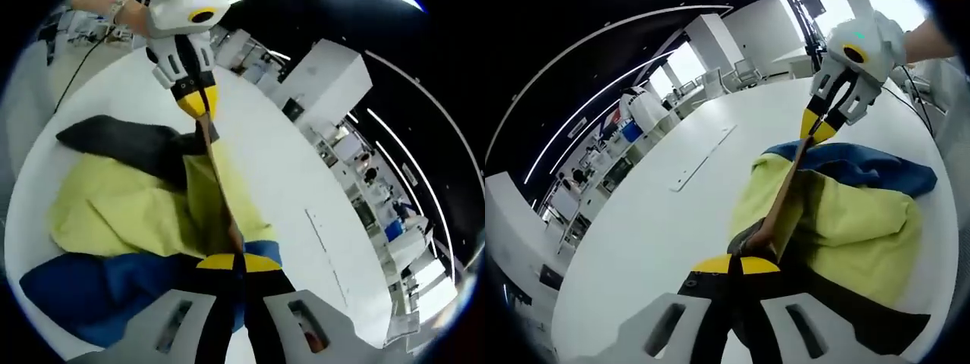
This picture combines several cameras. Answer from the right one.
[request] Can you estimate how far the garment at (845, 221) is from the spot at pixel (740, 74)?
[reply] 3.76 meters
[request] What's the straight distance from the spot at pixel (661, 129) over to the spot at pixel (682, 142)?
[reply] 1.66 meters
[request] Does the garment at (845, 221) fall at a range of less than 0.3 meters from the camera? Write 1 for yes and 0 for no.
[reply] 1
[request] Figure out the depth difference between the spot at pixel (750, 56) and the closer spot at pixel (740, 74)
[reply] 0.76 meters
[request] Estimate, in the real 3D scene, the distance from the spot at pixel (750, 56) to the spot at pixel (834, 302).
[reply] 5.35 meters
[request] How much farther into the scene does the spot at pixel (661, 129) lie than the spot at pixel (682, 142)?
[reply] 1.39 meters
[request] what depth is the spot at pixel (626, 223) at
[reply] 0.43 meters
